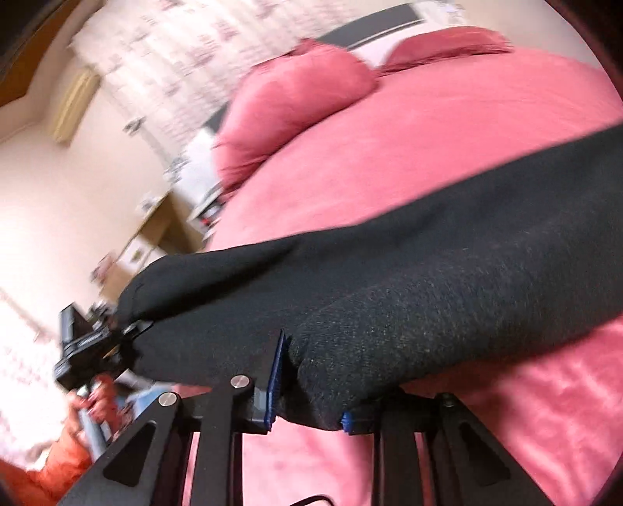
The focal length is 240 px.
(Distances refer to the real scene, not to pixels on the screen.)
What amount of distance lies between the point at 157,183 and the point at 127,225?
2.121 ft

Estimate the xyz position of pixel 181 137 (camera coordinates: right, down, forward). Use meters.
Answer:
(-0.995, -1.072, 1.483)

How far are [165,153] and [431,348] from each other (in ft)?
7.17

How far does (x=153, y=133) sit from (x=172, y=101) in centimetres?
33.1

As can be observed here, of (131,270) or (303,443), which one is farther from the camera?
(131,270)

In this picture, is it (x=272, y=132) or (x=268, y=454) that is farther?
(x=272, y=132)

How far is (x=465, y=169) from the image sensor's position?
23.7cm

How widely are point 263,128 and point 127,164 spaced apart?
1.67 m

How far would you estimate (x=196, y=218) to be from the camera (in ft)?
5.77

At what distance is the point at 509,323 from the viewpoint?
7.0 cm

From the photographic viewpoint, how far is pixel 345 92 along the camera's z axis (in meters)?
0.72

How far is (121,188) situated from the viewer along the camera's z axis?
1.69m

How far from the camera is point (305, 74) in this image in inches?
27.87

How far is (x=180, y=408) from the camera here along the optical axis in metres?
0.06

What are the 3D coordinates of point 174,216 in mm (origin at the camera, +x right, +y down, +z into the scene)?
(-1271, -538, 2001)

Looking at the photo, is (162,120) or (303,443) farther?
(162,120)

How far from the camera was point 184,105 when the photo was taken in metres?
1.31
